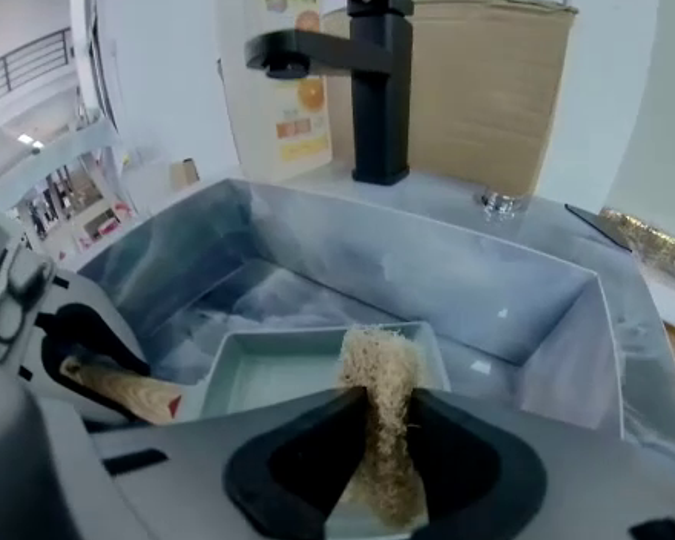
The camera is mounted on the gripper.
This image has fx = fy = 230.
[request] Distance of the scrubber at column 384, row 408 from camera < 7 inches?
[reply] yes
[request] Need depth of the spot at pixel column 324, row 281 from the camera. Give it in inches. A rough figure will do.
[reply] I'd say 12 inches.
[request] What is the depth value of the spot at pixel column 491, row 260 in inches? A rough figure will do.
[reply] The spot at pixel column 491, row 260 sits about 6 inches away.
